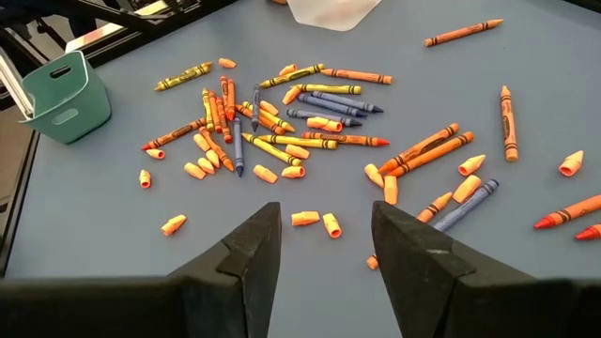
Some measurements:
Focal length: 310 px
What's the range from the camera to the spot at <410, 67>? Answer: Roughly 36.4 centimetres
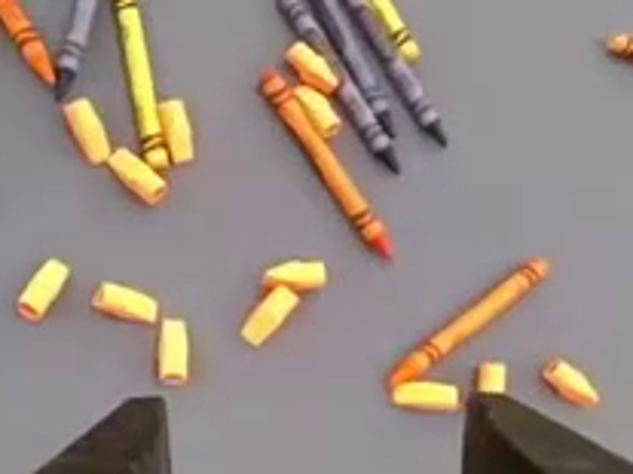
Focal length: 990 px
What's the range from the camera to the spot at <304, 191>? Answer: Roughly 41.4 centimetres
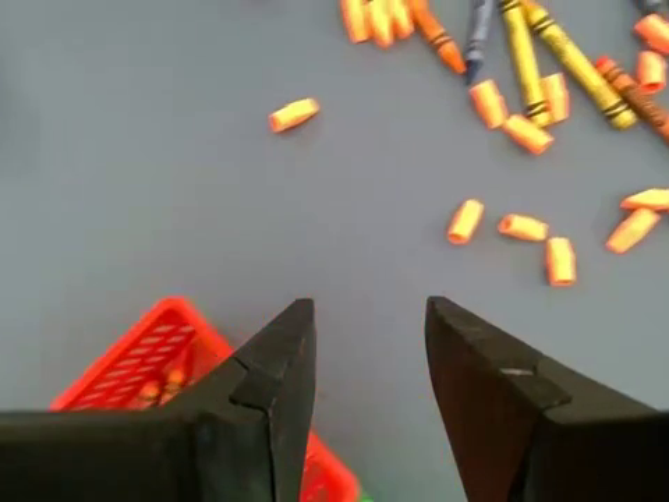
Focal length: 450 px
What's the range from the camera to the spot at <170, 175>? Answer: Roughly 24.7 centimetres
